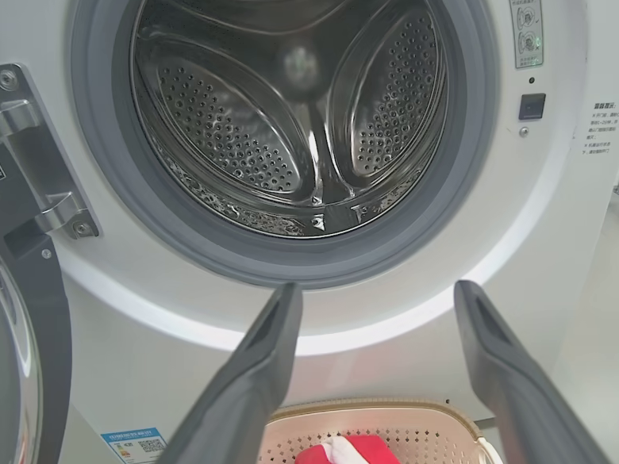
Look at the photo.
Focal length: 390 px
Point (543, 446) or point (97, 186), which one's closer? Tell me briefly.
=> Going with point (543, 446).
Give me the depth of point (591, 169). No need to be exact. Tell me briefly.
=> Depth: 32 centimetres.
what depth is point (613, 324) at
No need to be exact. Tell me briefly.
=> Close to 67 centimetres.
